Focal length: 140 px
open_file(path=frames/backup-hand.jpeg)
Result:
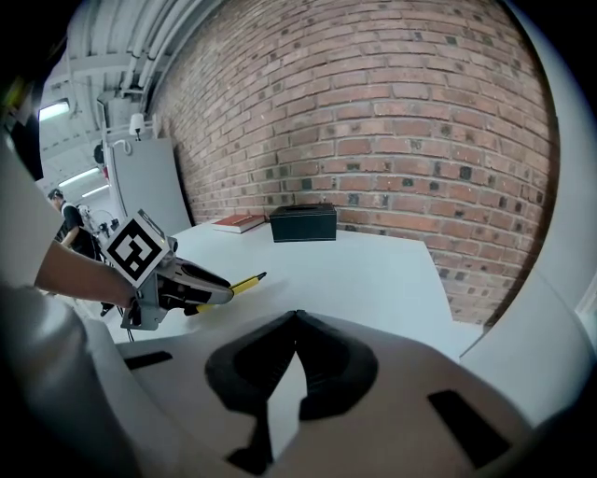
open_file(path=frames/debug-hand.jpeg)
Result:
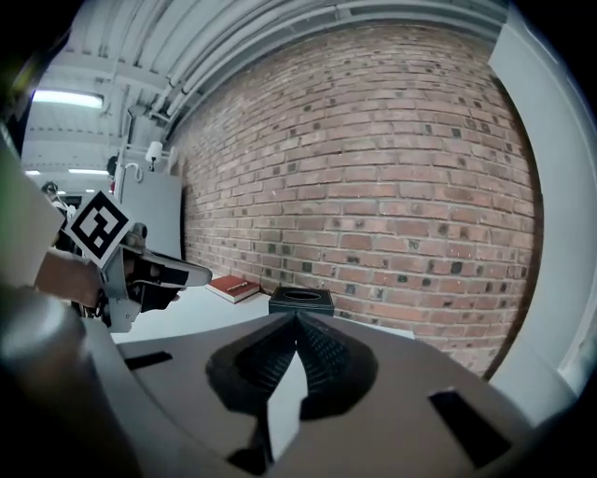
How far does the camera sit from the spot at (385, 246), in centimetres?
Approximately 41.8 centimetres.
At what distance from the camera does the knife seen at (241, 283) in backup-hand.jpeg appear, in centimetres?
Approximately 23.4 centimetres.
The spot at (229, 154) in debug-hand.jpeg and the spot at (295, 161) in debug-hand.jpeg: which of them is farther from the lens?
The spot at (229, 154) in debug-hand.jpeg.
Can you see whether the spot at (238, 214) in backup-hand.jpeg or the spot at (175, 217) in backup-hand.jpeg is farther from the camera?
The spot at (175, 217) in backup-hand.jpeg.
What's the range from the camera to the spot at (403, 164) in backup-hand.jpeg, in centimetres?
Approximately 33.3 centimetres.
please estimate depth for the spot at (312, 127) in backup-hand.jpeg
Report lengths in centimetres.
Approximately 41.0 centimetres.
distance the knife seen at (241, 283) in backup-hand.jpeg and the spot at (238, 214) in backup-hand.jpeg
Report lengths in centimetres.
Approximately 64.0 centimetres.
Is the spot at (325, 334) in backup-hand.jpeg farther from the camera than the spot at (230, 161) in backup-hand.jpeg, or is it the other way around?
The spot at (230, 161) in backup-hand.jpeg.
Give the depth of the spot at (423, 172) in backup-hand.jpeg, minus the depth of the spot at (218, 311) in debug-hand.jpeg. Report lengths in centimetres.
-15.5 centimetres.
